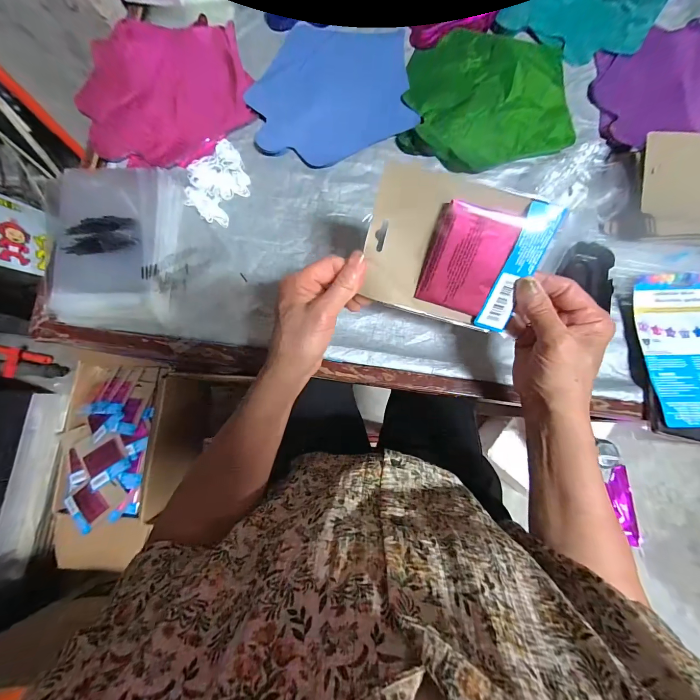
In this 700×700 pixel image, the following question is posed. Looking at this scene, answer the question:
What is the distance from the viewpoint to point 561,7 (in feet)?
1.676

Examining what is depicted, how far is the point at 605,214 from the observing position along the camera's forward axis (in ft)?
1.307

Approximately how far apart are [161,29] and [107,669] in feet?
2.472

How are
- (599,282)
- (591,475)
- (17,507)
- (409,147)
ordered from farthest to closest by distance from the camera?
(17,507), (409,147), (599,282), (591,475)

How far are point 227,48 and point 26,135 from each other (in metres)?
0.550

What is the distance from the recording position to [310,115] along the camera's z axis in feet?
1.513

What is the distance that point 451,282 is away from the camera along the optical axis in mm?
292

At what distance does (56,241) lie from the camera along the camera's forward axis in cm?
40.8

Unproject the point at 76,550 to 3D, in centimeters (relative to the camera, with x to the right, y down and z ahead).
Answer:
(-69.7, 51.1, 81.9)

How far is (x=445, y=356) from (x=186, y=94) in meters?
0.533

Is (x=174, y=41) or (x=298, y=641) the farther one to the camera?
(x=174, y=41)

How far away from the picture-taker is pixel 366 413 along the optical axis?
1.066m

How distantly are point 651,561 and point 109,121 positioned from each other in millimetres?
1736

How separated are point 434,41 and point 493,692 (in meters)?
0.727

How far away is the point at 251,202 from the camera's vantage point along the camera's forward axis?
438 millimetres

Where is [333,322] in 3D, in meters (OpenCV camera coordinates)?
(-0.015, -0.025, 0.291)

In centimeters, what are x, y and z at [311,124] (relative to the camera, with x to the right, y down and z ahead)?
(-5.4, -32.3, 46.0)

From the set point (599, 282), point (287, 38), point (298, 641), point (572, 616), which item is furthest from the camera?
point (287, 38)

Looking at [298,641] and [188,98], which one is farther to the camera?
[188,98]

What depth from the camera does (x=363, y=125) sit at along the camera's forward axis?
1.497ft

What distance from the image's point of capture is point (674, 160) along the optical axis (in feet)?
1.274

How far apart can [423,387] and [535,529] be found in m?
0.183
